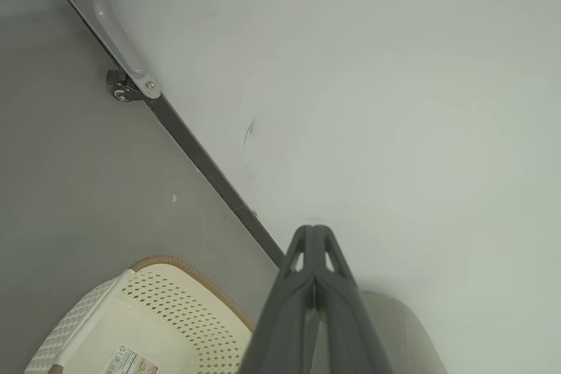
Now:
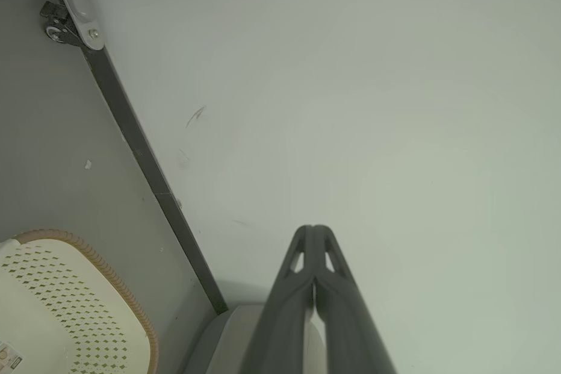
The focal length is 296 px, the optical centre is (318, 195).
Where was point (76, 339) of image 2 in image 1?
[196, 346]
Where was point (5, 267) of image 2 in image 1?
[130, 294]
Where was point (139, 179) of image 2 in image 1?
[217, 200]
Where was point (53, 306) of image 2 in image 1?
[173, 321]
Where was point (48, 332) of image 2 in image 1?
[173, 343]
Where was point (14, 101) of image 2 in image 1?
[105, 159]
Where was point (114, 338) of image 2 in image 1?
[225, 340]
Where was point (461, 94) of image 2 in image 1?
[509, 30]
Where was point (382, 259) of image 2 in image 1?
[464, 228]
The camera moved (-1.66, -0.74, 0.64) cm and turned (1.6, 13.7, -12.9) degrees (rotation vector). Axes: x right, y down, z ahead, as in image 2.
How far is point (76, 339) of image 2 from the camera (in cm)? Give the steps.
Match in image 1: (196, 346)
Lens distortion: too large to triangulate
Depth ≈ 44.3 cm
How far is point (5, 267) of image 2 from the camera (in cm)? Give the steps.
Match in image 1: (130, 294)
Lens distortion: too large to triangulate
Depth ≈ 35.4 cm
